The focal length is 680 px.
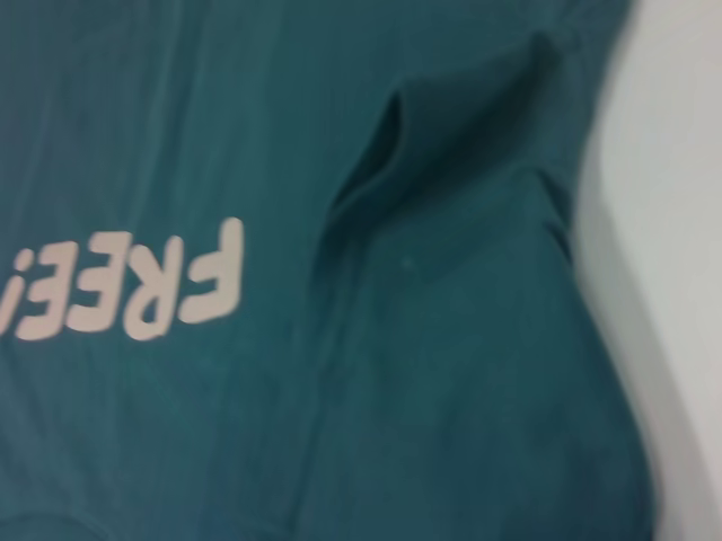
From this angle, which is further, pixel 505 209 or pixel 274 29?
pixel 274 29

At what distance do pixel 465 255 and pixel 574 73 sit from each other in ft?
0.247

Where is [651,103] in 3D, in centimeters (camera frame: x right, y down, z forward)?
(9.6, -5.8, 23.4)

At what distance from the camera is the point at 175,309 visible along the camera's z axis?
31.4 cm

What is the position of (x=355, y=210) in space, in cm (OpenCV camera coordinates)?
(-0.4, -2.4, 25.9)

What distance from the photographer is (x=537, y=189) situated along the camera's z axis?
0.235 metres

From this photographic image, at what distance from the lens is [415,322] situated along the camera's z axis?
0.807 ft

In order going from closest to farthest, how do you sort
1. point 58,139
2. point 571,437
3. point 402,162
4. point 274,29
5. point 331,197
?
point 571,437
point 402,162
point 331,197
point 274,29
point 58,139

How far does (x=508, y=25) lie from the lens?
0.272m

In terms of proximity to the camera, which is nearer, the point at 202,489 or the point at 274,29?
the point at 202,489

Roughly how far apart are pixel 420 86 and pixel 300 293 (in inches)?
3.96

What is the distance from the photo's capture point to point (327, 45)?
32.1 cm

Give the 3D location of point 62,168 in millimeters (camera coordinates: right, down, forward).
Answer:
(-177, -61, 400)

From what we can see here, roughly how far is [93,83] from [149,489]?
251 mm

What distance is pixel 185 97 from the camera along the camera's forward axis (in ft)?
1.192

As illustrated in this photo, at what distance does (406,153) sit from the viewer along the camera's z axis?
9.25 inches

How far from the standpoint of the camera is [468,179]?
0.253 metres

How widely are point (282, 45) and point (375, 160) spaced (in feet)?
0.412

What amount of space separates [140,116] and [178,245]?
9.5cm

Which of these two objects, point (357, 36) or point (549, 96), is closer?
point (549, 96)

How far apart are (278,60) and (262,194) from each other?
73 mm

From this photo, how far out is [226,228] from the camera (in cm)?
31.5

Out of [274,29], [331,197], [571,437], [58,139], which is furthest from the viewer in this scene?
[58,139]
